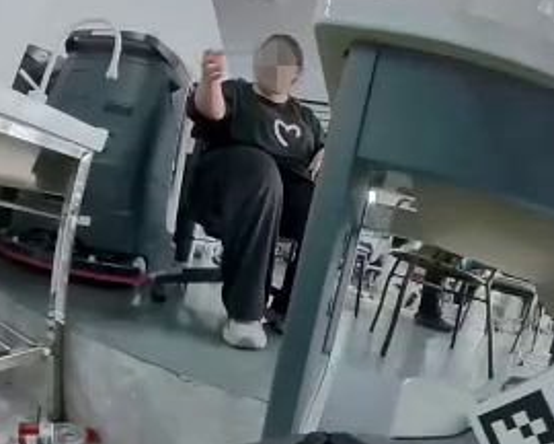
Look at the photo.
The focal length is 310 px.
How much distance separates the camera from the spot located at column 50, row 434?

around 579 mm

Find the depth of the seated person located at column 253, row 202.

around 967 mm

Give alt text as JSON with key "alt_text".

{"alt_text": "Tilted low view of a person in dark clothes sitting with one hand raised, between a large dark machine and a table."}

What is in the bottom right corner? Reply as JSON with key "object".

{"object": "black and white square-patterned marker"}

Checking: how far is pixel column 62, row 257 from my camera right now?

around 725 mm

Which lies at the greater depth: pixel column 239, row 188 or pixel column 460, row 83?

pixel column 239, row 188

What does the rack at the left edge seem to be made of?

It seems to be made of shiny metal.

